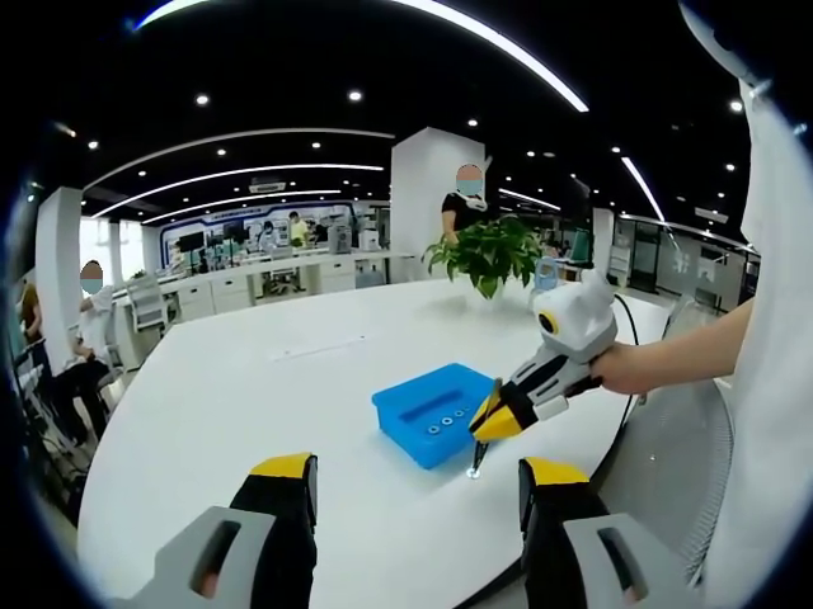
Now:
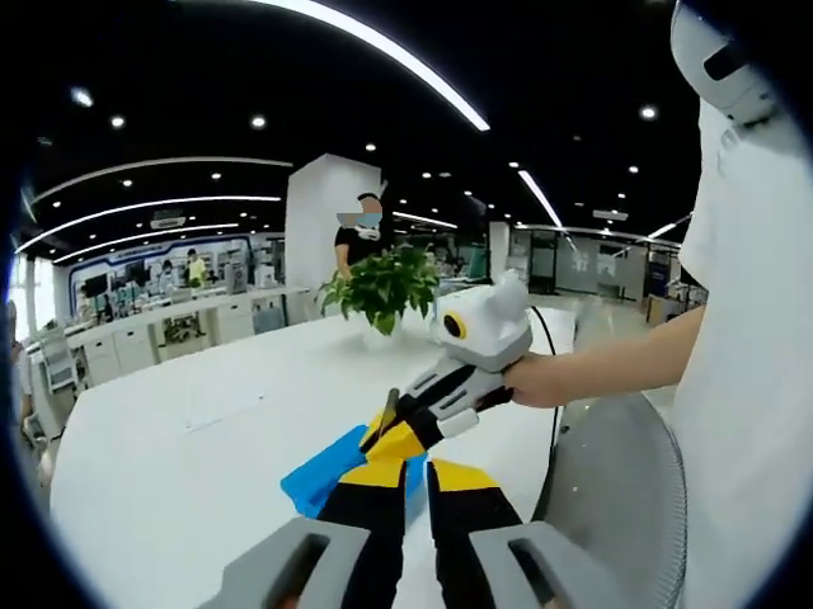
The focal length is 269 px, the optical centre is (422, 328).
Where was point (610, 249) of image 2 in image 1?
[711, 253]
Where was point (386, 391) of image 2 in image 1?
[482, 345]
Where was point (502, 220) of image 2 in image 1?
[606, 207]
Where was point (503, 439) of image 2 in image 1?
[582, 403]
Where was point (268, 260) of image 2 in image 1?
[372, 226]
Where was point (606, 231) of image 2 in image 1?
[707, 233]
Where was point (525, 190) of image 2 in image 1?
[629, 178]
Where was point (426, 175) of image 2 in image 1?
[530, 154]
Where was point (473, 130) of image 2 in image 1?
[572, 110]
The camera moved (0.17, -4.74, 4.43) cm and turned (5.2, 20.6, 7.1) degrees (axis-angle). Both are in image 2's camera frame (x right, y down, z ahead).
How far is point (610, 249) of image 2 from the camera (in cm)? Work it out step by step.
Same point in image 1: (711, 253)
Lens distortion: too large to triangulate
Estimated depth ≈ 428.2 cm
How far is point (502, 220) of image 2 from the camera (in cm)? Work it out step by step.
Same point in image 1: (606, 207)
Lens distortion: too large to triangulate
Estimated depth ≈ 560.6 cm
